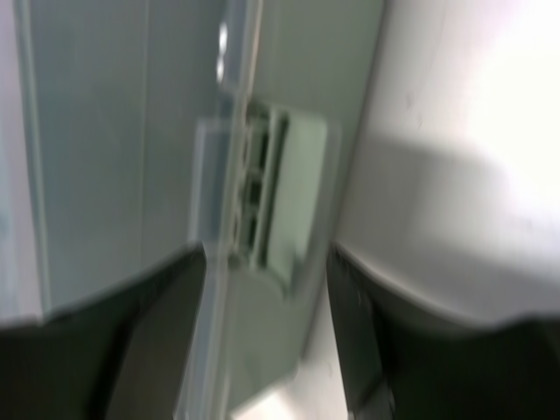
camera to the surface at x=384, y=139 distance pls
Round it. 23 centimeters.
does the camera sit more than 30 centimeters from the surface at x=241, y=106 No.
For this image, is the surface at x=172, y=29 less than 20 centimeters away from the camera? Yes.
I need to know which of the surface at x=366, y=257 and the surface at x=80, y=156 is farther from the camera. The surface at x=366, y=257.
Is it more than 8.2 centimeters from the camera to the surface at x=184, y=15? Yes.
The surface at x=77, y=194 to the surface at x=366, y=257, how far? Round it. 19 centimeters.
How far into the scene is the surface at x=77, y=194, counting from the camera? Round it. 16 centimeters.
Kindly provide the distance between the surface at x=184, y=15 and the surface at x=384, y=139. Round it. 14 centimeters.
